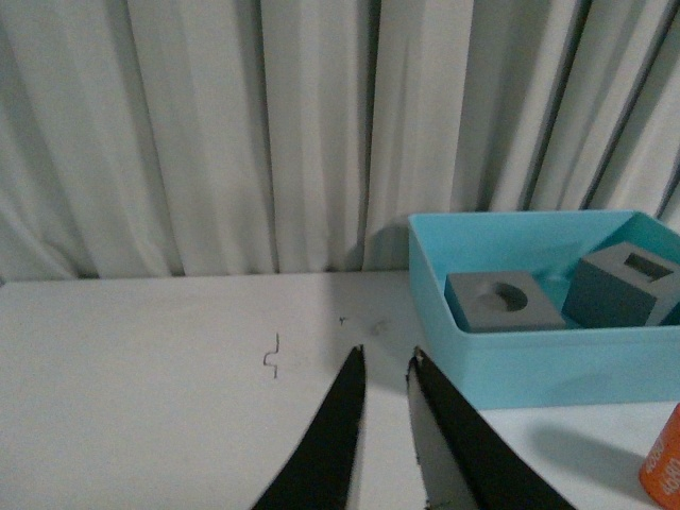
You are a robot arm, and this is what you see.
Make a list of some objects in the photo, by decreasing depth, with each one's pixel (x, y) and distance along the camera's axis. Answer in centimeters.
gray curtain: [138, 138], 49.3 cm
gray block with hole: [624, 284], 44.5 cm
gray block with hole: [510, 301], 43.7 cm

